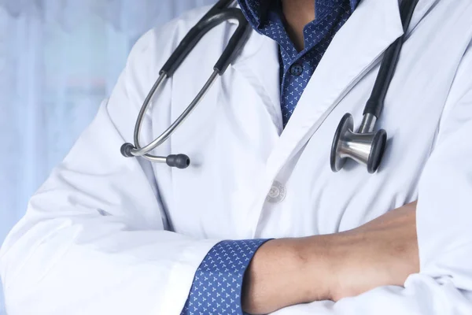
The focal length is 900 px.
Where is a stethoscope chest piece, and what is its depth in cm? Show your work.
Pixel: (357, 146)
Edges: (333, 141), (383, 151)
Apparent size = sqrt((383 - 333)**2 + (151 - 141)**2) = 51 px
Actual size ~ 3.9 cm
Distance from the camera = focal length * actual size / apparent size = 900 * 3.9 / 51 = 68.8 cm
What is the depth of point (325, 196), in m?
0.724
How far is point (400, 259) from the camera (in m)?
0.642
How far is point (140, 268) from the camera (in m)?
0.698
